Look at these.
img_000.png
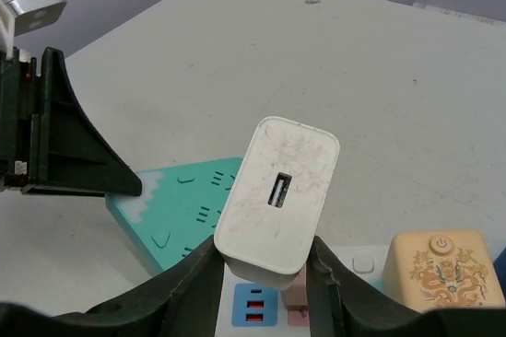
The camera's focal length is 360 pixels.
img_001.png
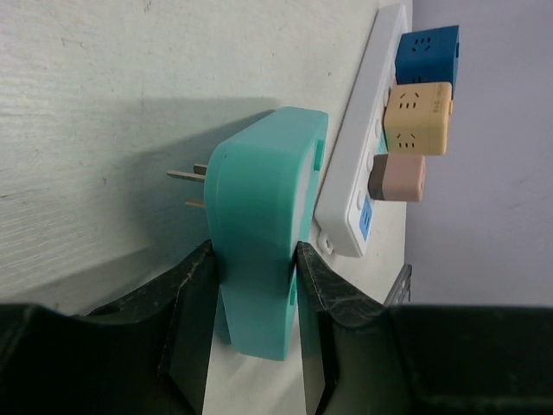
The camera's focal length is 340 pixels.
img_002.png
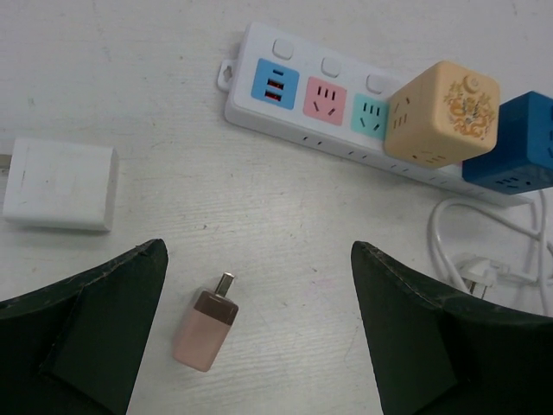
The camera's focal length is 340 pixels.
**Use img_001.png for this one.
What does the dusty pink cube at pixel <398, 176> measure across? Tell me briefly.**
0.05 m

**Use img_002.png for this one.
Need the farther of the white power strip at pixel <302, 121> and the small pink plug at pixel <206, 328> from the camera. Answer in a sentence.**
It's the white power strip.

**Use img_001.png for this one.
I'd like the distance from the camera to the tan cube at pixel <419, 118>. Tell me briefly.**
0.33 m, roughly.

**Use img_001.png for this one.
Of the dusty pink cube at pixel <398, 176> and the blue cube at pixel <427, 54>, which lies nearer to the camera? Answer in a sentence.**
The dusty pink cube is in front.

